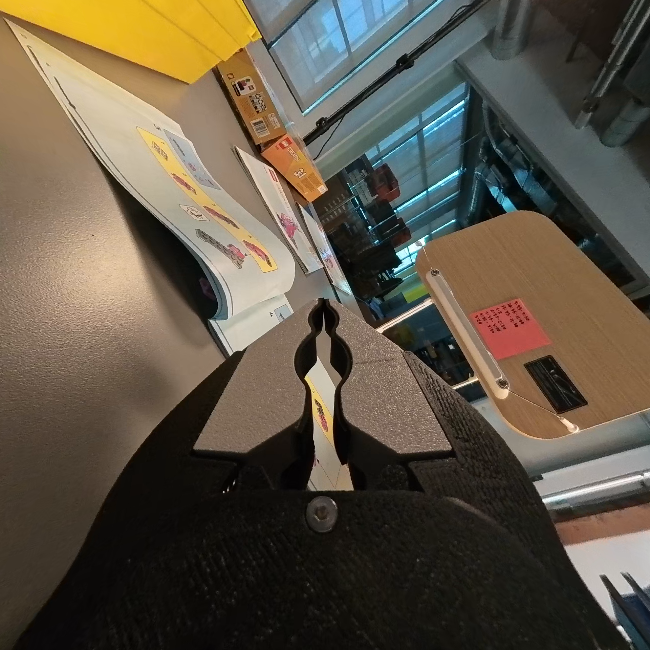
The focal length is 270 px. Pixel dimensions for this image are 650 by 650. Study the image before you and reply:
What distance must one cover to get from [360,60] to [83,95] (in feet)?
12.745

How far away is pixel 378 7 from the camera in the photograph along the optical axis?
102.32 inches

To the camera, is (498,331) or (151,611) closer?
(151,611)

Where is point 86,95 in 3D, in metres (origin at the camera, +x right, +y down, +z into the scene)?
(-0.147, -0.142, 0.169)

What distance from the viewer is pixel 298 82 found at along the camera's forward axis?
288.2 cm

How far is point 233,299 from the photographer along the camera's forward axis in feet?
0.551

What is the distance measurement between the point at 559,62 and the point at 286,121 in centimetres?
360.9

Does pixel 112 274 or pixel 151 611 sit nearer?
pixel 151 611

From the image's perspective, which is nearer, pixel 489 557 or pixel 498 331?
pixel 489 557

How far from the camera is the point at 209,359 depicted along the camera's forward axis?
0.157 m

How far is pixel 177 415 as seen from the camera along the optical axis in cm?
7.4

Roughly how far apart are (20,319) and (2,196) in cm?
5.2

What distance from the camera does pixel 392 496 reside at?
0.172 feet

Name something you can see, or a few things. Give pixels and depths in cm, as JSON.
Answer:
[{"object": "grey table", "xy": [70, 281], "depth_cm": 11.1}, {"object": "open instruction booklet", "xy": [218, 225], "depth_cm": 19.9}, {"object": "wooden board", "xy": [548, 316], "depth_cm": 39.5}, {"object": "yellow bin", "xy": [151, 31], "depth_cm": 21.2}]

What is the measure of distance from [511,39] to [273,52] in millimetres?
2219

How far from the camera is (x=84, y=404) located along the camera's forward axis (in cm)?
9.6

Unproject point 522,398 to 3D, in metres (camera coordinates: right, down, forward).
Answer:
(0.259, 0.097, 0.359)

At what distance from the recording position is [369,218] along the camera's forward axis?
4.405 metres
